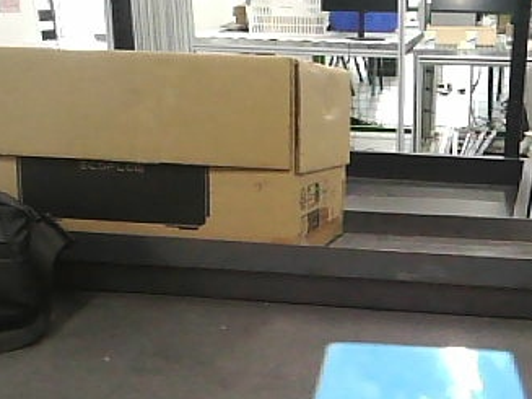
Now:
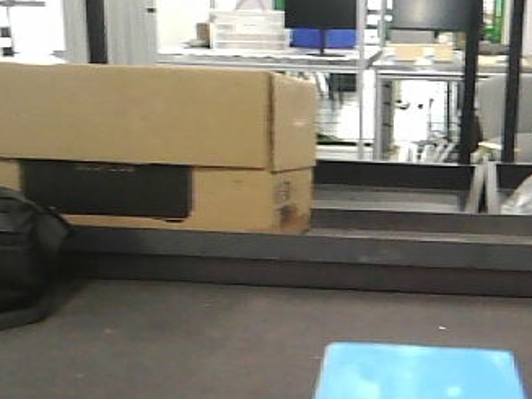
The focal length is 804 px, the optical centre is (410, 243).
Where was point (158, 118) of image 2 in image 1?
[170, 111]
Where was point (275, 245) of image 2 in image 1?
[302, 257]
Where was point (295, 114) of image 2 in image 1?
[324, 107]
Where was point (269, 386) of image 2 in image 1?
out of view
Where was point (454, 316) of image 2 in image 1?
[506, 345]
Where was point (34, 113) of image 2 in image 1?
[33, 105]
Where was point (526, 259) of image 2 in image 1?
out of view
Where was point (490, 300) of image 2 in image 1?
out of view
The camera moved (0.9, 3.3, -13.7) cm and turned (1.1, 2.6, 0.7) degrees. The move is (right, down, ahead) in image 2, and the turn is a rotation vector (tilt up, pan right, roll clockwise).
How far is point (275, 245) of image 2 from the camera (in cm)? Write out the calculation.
In image 1: (302, 257)
Lens distortion: small
Corrected for the turn = (302, 257) rotated by (-1.1, -2.6, -0.7) degrees = (265, 274)
Disparity in y = 274 − 245 = 29 px
Pixels from centre = 274 − 243 = 31 px
Depth = (focal length × move down − pixels from centre × move ahead) / disparity = (804 × 3.3 − 31 × (-13.7)) / 29 = (2653.2 − (-424.7)) / 29 = 3077.9 / 29 = 106.1 cm
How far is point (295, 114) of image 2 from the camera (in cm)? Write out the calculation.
In image 1: (324, 107)
Lens distortion: small
Corrected for the turn = (324, 107) rotated by (-1.1, -2.6, -0.7) degrees = (286, 123)
Disparity in x = 286 − 295 = -9 px, too small to triangulate
Estimated depth ≈ 113.2 cm
